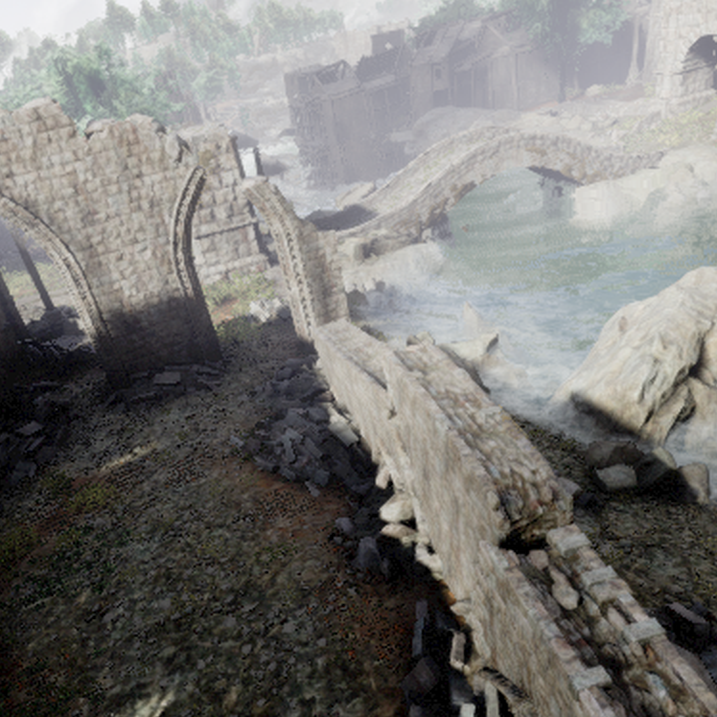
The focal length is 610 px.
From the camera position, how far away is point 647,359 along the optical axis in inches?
554

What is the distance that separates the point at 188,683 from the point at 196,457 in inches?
256

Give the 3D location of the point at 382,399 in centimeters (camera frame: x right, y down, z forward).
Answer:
(39, 74, 1028)

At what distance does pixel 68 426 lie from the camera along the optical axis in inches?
661

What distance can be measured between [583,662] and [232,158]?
85.1 ft

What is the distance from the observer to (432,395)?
27.6 feet

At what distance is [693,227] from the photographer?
29950 mm

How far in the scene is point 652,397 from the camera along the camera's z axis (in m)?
13.8

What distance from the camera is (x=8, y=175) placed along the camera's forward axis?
15.4 meters

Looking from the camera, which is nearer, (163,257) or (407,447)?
(407,447)

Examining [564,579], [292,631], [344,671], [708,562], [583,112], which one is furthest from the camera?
[583,112]

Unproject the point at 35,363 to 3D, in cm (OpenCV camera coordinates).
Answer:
(-1172, 26, 2208)

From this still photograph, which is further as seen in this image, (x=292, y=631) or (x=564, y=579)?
(x=292, y=631)

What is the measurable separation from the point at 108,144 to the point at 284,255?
5.42 m

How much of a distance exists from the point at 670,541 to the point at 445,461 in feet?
16.3

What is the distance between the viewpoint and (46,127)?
15.3 meters

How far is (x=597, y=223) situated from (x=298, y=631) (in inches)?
1203

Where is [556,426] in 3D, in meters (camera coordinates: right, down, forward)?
(4.85, 1.74, 15.07)

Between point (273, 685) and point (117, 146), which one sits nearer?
point (273, 685)

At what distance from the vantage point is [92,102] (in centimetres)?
5255

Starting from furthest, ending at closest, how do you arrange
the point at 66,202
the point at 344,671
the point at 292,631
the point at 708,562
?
the point at 66,202 → the point at 708,562 → the point at 292,631 → the point at 344,671

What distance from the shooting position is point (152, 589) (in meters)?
9.89

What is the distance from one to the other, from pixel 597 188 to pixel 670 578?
2968 centimetres
